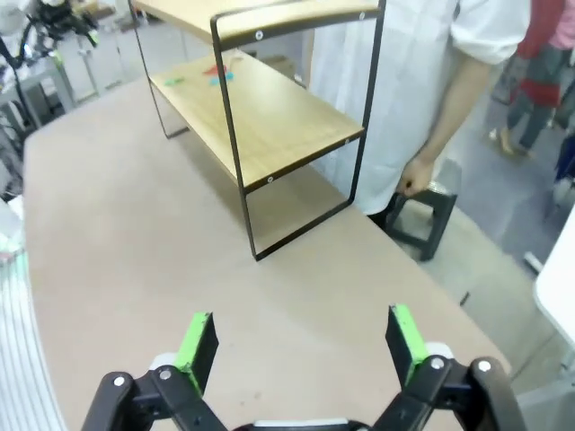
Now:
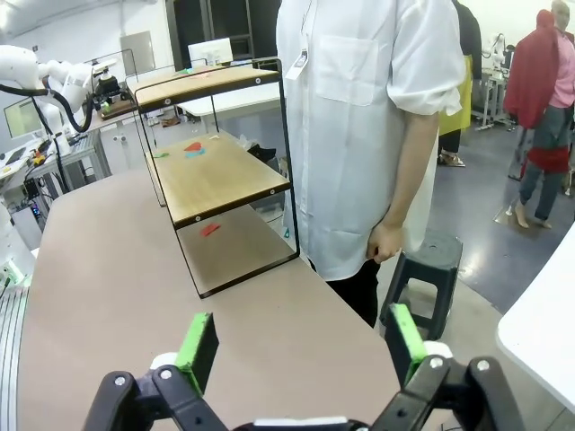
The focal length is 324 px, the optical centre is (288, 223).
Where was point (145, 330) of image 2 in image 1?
[201, 309]
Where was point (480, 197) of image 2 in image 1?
hidden
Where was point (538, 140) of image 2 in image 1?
[532, 72]
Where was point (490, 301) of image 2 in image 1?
[477, 224]
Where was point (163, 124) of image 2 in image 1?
[122, 29]
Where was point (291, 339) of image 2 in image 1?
[369, 304]
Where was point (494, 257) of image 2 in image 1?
[480, 179]
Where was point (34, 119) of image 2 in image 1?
out of view
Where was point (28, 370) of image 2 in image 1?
[63, 381]
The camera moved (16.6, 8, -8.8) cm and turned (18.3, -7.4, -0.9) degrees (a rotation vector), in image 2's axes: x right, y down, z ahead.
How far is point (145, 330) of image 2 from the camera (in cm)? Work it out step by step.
Match in image 1: (201, 309)
Lens distortion: too large to triangulate
Depth by eye ≈ 49.1 cm
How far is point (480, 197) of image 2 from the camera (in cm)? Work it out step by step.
Match in image 1: hidden, so can't triangulate
Depth by eye ≈ 223.3 cm
